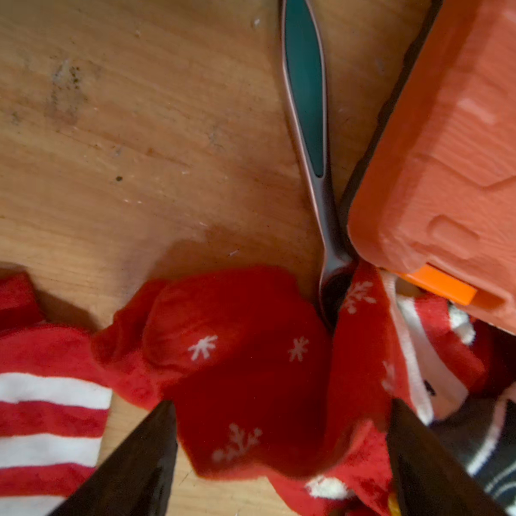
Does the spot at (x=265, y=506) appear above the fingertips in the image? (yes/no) No.
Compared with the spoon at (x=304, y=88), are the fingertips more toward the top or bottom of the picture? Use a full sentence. The fingertips are closer to the bottom edge than the spoon at (x=304, y=88).
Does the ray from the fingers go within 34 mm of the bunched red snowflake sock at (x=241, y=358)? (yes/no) yes
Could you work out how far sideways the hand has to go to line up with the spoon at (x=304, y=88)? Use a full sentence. The side offset from the fingertips to the spoon at (x=304, y=88) works out to 1.1 cm right.
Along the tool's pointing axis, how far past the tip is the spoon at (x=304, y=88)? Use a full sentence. Projected onto the approach axis, the distance from the fingertips to the spoon at (x=304, y=88) comes to 7.7 cm.
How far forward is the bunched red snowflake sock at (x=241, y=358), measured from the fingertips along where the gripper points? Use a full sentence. Ignoring sideways offset, the bunched red snowflake sock at (x=241, y=358) is ahead of the fingertips along the gripper's axis by 2.1 cm.
